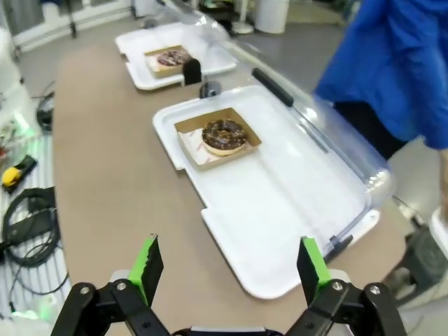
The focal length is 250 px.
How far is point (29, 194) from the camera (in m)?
0.573
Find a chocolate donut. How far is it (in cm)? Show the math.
Pixel: (222, 134)
Edges: (202, 135), (246, 135)
Size in the image = 246 − 202 = 44 px
Physical size ≈ 9.0 cm
Depth = focal length × physical size ÷ size in the image = 250 × 9.0 ÷ 44 = 51.1 cm
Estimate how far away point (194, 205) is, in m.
0.448
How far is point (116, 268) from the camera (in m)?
0.367
